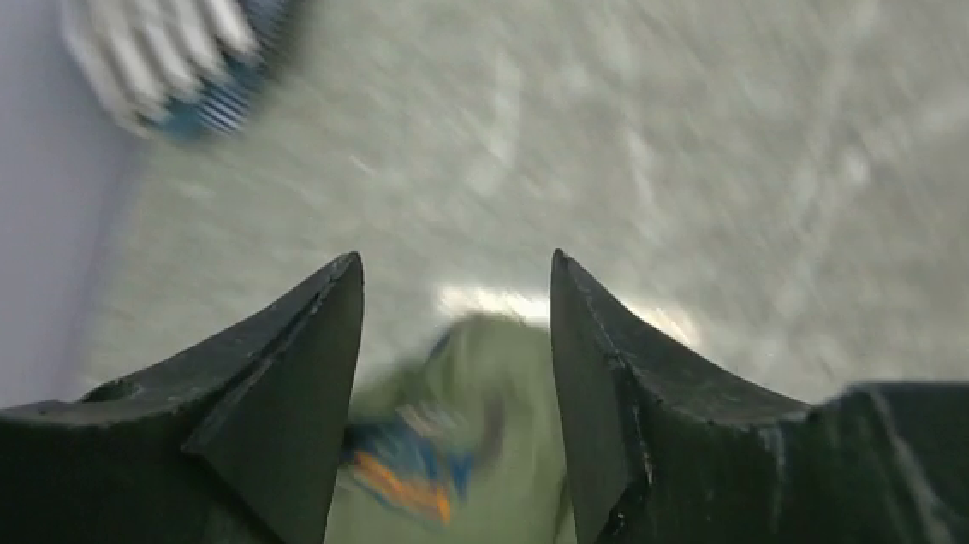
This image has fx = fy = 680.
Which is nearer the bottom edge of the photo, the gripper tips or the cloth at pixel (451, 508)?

The cloth at pixel (451, 508) is closer to the bottom edge than the gripper tips.

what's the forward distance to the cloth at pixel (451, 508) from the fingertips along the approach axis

5.2 cm or so.

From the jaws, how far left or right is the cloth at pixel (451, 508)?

It comes to 1.5 cm left.

